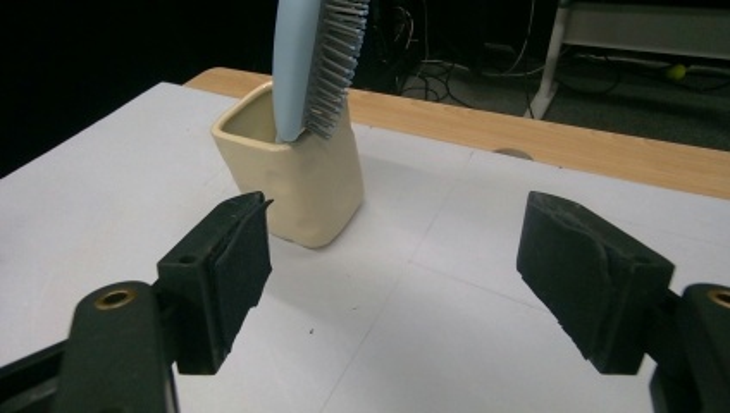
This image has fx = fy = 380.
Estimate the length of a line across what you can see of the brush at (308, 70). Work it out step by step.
True span: about 4.1 cm
Edges: (275, 69), (354, 72)
Span in pixels = sqrt((354 - 275)^2 + (72 - 69)^2) = 79 px
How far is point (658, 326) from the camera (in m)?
0.066
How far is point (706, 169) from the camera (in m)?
0.337
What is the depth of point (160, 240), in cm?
34.7
